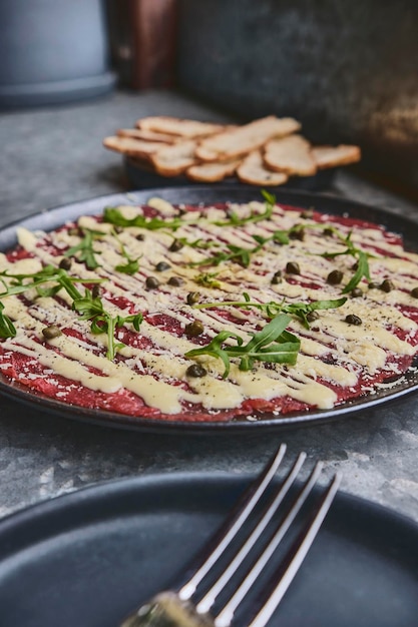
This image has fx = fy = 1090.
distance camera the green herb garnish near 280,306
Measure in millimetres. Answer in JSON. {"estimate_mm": 572}
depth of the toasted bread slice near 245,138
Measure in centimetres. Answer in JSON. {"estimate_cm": 93.1}
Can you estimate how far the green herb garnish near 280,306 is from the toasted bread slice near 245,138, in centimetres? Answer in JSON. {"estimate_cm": 38.8}
